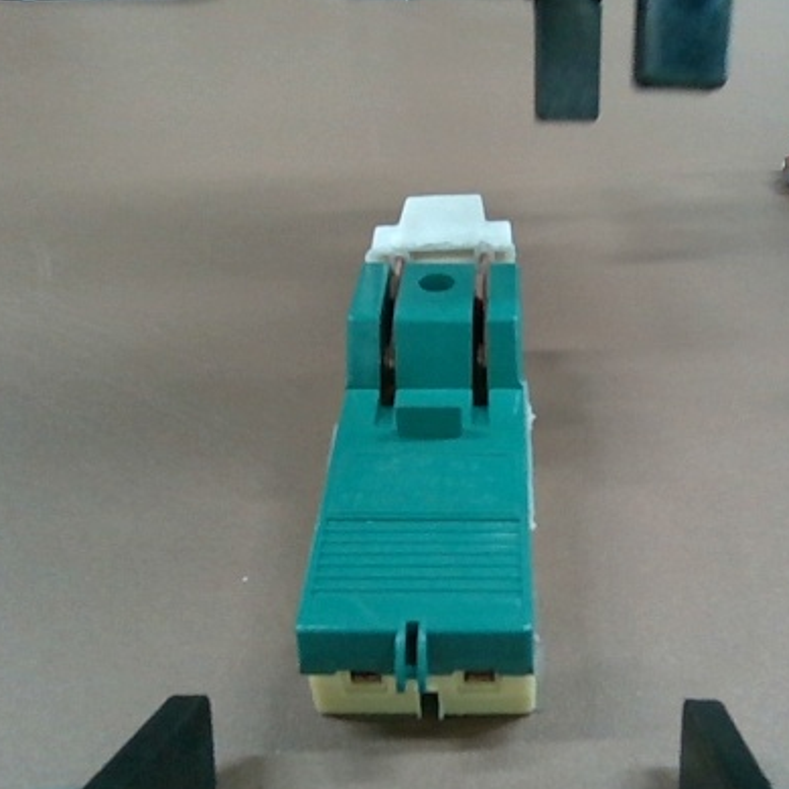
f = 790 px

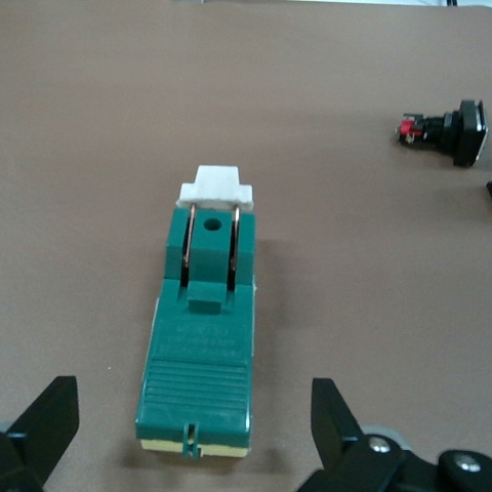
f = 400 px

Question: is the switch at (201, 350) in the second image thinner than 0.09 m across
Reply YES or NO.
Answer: YES

